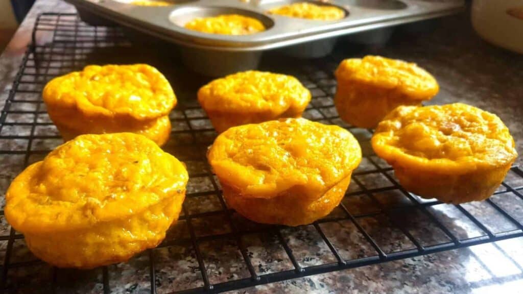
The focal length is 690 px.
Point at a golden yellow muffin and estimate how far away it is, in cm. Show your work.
Location: (97, 200)
Edges: (9, 222), (187, 176)
Size in the image = √((187 - 9)² + (222 - 176)²) = 184 px
Real size ≈ 7.0 cm
Distance from the camera = focal length · real size / size in the image = 690 · 7.0 / 184 = 26.2 cm
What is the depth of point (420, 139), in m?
0.311
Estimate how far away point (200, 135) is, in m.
0.367
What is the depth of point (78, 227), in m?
0.250
